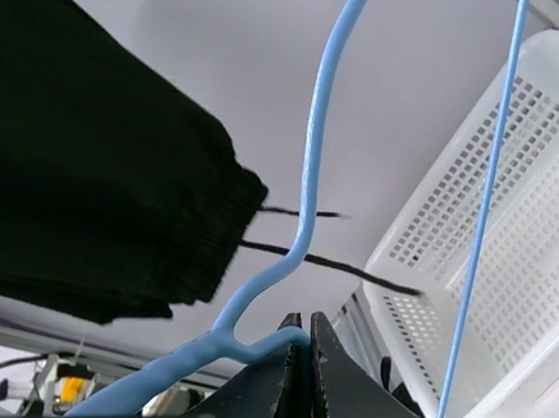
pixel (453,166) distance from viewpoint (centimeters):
56.8
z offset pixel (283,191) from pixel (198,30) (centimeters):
11.6
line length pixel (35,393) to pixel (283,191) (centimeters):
44.4
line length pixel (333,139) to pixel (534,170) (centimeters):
24.7
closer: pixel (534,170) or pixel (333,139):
pixel (534,170)
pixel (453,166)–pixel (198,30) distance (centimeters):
32.2
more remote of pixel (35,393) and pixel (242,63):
pixel (35,393)
